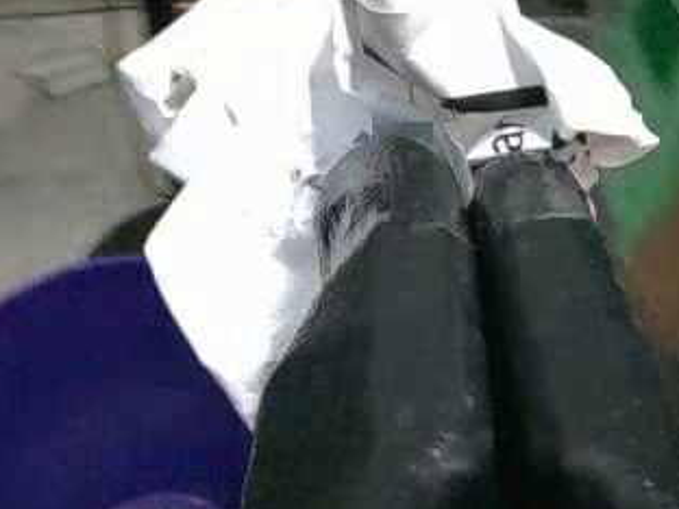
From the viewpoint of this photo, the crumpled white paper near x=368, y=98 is 11.2 centimetres away.
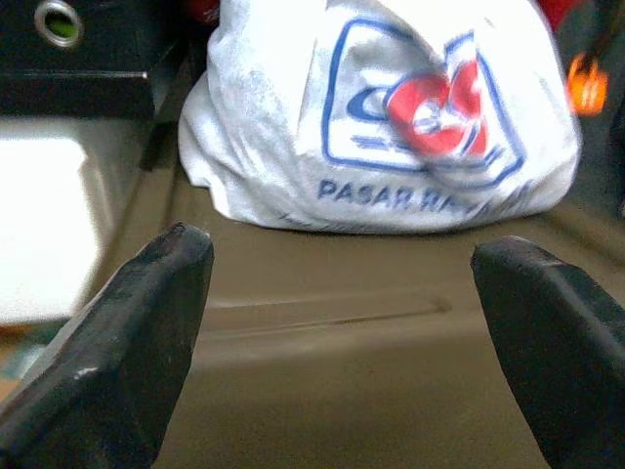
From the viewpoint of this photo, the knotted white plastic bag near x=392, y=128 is 27.4 centimetres away.
